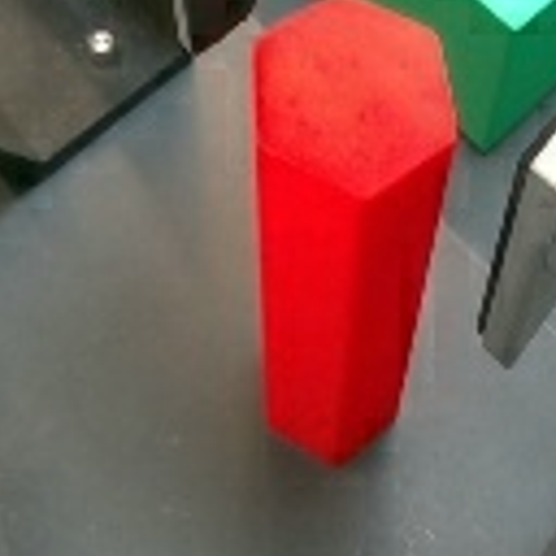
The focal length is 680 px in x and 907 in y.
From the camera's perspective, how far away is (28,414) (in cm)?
22.9

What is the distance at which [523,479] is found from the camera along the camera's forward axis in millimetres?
216

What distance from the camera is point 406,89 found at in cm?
15.2

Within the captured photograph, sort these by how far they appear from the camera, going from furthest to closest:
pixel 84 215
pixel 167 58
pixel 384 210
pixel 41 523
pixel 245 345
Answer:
pixel 167 58, pixel 84 215, pixel 245 345, pixel 41 523, pixel 384 210

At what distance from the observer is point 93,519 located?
0.699 ft

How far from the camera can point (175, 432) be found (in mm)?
226

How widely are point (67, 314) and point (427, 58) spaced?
15.0cm

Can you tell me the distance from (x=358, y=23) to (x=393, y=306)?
5.3 cm

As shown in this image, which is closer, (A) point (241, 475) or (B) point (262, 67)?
(B) point (262, 67)

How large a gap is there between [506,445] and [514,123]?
11.1cm

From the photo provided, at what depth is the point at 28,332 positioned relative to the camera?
243 millimetres

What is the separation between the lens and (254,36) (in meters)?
0.31

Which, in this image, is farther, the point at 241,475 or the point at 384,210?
the point at 241,475

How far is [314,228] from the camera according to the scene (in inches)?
5.96

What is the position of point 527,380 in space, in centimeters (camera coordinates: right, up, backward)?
(8.7, -2.7, -23.2)

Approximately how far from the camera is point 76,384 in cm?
23.4

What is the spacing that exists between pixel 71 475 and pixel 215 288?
0.07m

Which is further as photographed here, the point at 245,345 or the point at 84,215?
the point at 84,215

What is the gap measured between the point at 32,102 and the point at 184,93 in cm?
6.2

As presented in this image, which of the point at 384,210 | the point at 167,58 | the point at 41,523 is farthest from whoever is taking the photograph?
the point at 167,58

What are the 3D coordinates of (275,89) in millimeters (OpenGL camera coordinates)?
(0, 32, -152)

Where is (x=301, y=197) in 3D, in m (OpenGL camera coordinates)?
(0.005, 0.013, -0.148)

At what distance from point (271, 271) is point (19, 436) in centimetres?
10.7
